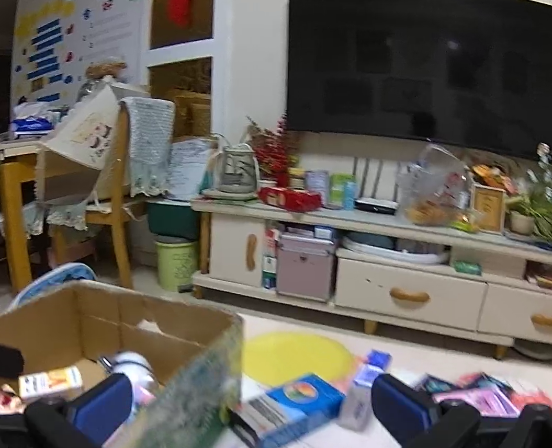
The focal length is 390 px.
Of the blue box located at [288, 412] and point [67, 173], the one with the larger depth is point [67, 173].
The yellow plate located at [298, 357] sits 42.7 cm from the camera.
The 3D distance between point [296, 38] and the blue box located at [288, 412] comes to 147.6 cm.
